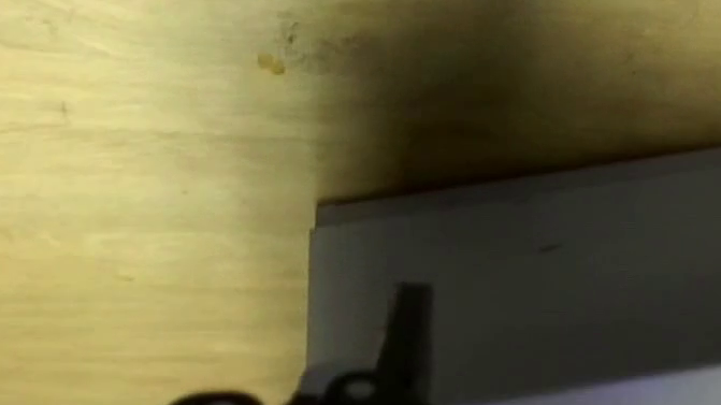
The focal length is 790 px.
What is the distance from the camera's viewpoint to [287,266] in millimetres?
635

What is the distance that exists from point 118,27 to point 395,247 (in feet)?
0.708

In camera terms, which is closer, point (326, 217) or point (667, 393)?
point (667, 393)

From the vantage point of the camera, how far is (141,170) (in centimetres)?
56.4

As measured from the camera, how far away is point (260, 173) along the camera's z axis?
56.9 centimetres

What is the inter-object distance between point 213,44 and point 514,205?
0.740 ft

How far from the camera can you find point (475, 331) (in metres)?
0.478

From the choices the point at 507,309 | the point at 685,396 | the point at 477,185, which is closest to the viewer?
the point at 685,396

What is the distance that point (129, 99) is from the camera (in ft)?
1.720

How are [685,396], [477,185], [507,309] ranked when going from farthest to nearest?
[477,185], [507,309], [685,396]

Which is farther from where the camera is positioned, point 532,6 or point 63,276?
point 63,276

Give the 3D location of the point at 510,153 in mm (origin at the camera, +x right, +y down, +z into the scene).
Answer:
(109, -36, 565)

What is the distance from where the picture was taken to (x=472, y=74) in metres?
0.518

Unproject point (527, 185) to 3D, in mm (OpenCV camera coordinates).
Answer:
(122, -13, 569)

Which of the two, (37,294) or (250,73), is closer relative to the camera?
(250,73)

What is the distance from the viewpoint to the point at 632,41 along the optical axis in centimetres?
50.5

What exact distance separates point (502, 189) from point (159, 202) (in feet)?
0.799

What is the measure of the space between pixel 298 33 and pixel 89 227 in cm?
22.1

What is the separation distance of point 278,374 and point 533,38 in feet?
1.309

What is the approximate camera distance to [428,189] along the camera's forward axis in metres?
0.587

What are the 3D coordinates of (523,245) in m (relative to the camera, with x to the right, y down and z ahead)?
(0.111, 0.029, 0.525)

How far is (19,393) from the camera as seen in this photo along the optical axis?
734 millimetres

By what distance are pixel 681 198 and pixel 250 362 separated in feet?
1.322
